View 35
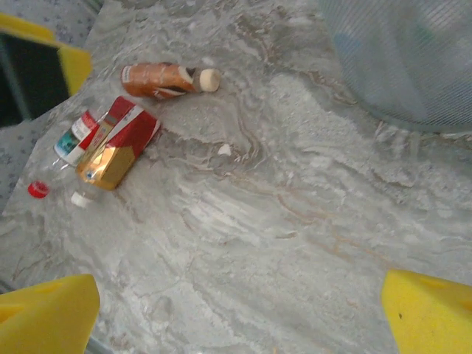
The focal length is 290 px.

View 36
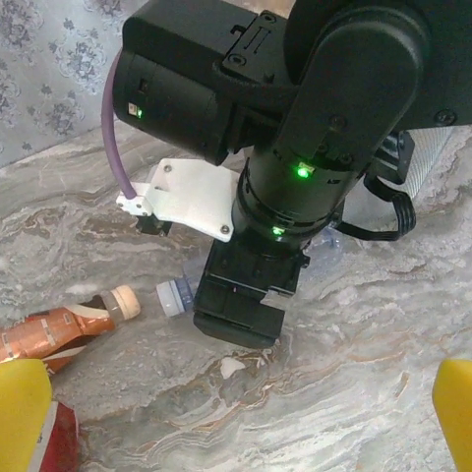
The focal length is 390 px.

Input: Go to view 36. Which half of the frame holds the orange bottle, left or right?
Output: Left
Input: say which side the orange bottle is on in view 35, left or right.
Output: Left
